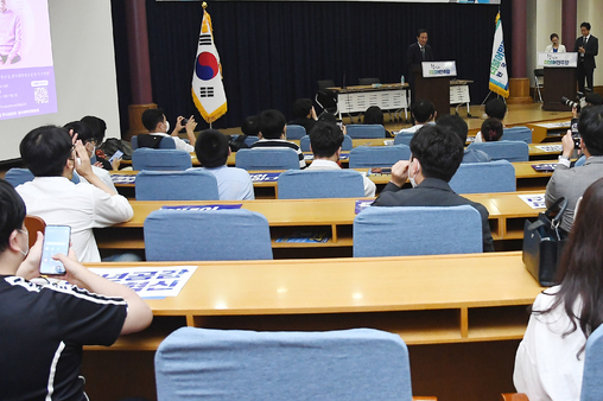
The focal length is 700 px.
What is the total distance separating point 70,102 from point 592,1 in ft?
33.4

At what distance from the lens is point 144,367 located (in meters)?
2.39

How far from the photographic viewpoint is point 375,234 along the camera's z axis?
2.45 m

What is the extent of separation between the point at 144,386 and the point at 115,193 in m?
1.30

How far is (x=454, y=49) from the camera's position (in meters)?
12.8

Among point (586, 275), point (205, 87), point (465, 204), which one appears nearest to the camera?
point (586, 275)

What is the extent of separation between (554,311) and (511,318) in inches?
23.0

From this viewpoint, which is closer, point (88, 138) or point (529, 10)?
point (88, 138)

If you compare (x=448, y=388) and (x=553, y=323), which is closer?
(x=553, y=323)

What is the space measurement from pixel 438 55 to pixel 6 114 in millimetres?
7929

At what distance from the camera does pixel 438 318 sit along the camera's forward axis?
2118 mm

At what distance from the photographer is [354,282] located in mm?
2102

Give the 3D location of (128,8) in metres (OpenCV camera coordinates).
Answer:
(-2.29, -2.55, 9.35)

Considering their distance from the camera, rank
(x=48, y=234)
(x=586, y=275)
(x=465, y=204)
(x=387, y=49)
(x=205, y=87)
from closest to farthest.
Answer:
(x=586, y=275) → (x=48, y=234) → (x=465, y=204) → (x=205, y=87) → (x=387, y=49)

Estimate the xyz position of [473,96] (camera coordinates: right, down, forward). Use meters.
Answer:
(3.28, -1.98, 13.18)

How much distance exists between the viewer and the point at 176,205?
3422 millimetres

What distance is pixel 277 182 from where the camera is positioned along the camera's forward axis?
14.0 ft

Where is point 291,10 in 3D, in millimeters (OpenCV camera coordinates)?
(-162, -3047, 11114)

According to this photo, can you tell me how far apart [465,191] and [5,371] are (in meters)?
2.80

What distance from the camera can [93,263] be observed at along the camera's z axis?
247 centimetres

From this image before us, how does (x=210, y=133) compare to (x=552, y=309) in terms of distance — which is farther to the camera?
(x=210, y=133)

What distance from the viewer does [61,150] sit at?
9.35 ft

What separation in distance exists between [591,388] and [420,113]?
14.1ft
